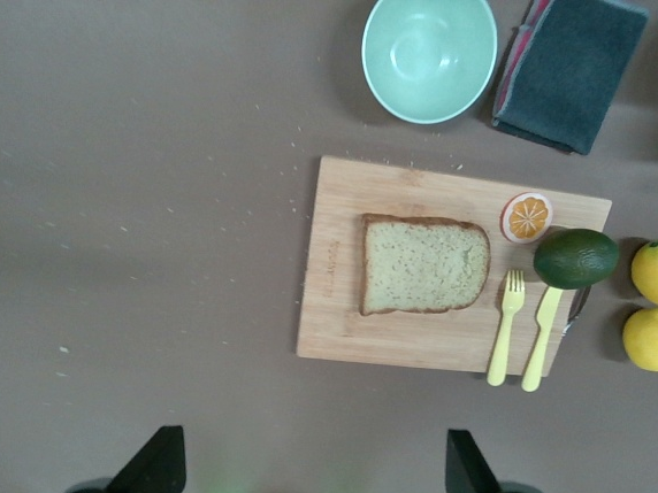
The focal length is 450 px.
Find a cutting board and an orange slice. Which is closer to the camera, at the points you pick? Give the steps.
Cutting board: pixel (454, 339), depth: about 54.7 cm
Orange slice: pixel (528, 212), depth: about 48.6 cm
Comparison: 48.6 < 54.7
Closer: orange slice
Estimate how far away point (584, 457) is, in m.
0.659
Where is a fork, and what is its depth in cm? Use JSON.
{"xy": [513, 299], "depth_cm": 51.9}
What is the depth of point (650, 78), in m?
0.461
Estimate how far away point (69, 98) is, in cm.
42.5
